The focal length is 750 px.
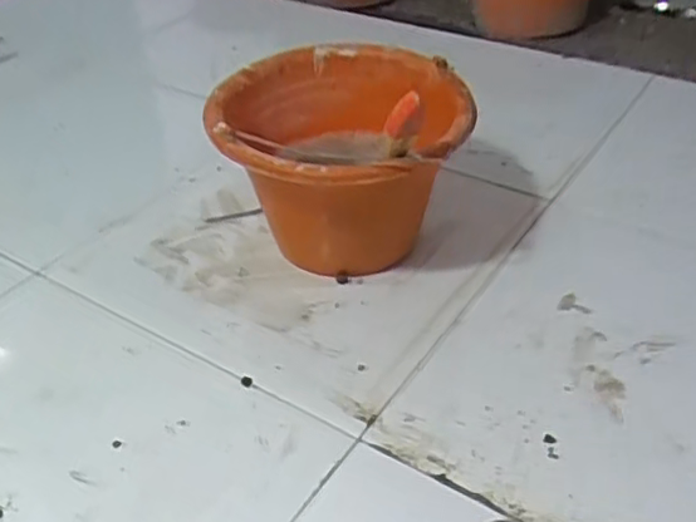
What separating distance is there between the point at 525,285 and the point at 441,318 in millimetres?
103

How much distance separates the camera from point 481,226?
849mm

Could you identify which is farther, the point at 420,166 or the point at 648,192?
the point at 648,192

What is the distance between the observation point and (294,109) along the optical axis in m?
0.859

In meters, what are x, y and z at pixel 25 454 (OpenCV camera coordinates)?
(-0.262, 0.158, 0.607)

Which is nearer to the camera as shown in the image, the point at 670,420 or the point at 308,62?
the point at 670,420

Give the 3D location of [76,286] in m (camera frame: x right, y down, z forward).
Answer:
(-0.283, 0.027, 0.775)

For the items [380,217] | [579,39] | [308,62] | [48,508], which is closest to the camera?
[48,508]

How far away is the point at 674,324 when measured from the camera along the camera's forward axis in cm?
69.7

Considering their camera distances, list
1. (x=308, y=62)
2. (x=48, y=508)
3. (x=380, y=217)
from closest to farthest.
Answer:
(x=48, y=508) < (x=380, y=217) < (x=308, y=62)

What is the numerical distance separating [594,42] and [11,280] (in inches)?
48.96

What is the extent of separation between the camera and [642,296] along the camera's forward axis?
734 millimetres

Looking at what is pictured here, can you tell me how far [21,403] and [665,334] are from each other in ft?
1.905

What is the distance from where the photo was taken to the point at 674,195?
879mm

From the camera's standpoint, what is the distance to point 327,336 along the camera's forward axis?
27.34 inches

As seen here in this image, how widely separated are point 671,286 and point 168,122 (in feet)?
2.409

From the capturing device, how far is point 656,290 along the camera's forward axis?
74.0 centimetres

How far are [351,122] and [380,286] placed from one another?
26.2 cm

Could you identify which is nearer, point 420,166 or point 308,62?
point 420,166

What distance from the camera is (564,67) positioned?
1.283 m

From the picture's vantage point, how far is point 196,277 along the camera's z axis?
0.780 m

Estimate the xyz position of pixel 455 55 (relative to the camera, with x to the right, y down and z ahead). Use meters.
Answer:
(0.217, -0.414, 1.502)

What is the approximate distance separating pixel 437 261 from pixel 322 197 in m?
0.192
